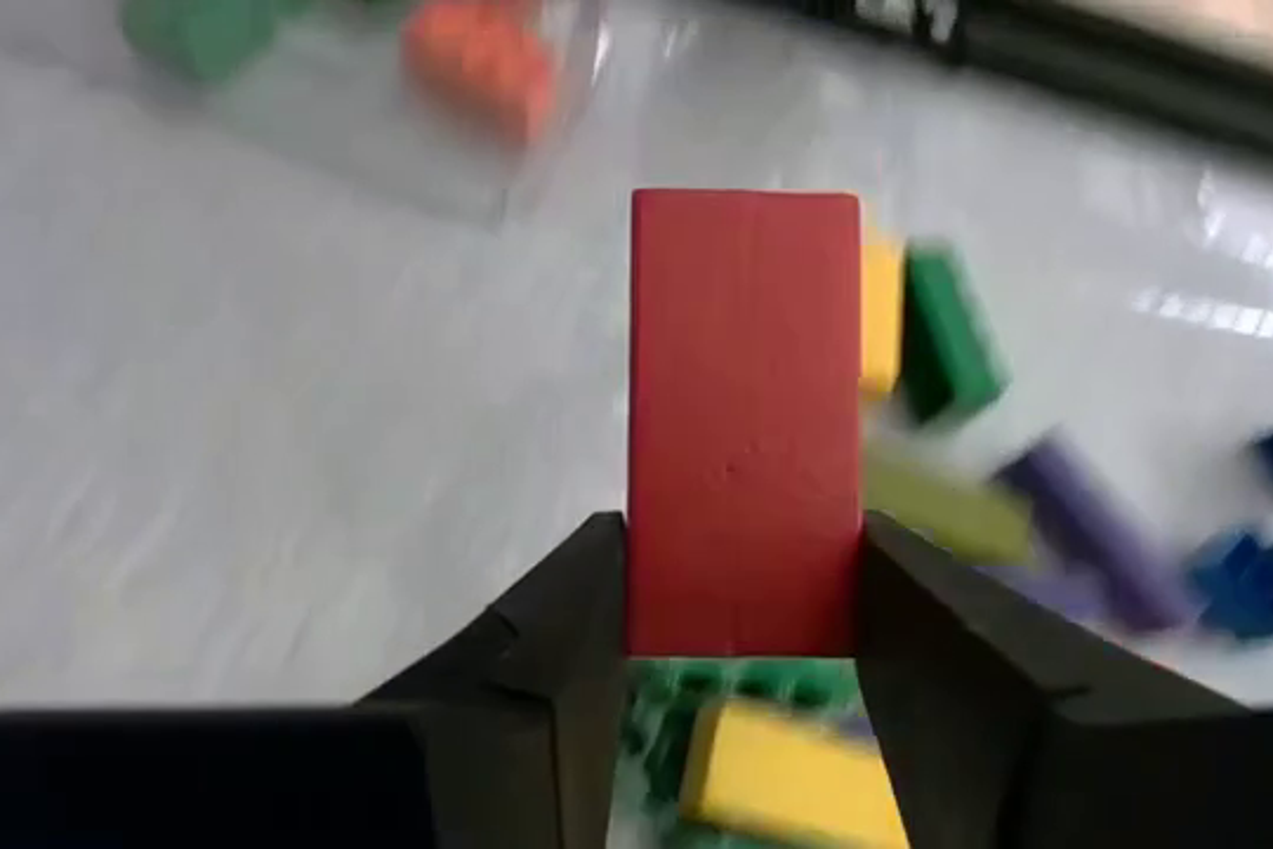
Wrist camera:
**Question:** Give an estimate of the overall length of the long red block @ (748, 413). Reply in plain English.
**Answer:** About 5.9 cm, I think.

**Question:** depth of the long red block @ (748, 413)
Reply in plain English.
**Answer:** Estimated at 9.7 cm.

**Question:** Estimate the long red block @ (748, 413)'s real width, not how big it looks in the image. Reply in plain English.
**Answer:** I'd put it at 2.9 cm.

